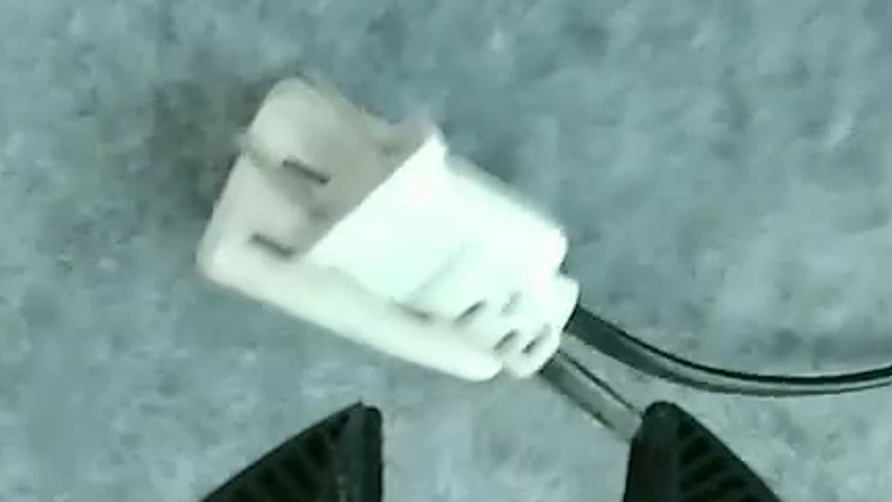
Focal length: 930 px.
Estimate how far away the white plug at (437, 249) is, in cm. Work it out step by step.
Physical size ≈ 5.8 cm
Opposite edges: (235, 169), (572, 304)
Size in pixels = √((572 − 235)² + (304 − 169)²) = 363 px
Distance = focal length × physical size / size in pixels = 930 × 5.8 / 363 = 14.9 cm
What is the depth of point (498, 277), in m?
0.147
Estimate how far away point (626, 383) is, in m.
0.170
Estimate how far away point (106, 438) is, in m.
0.158
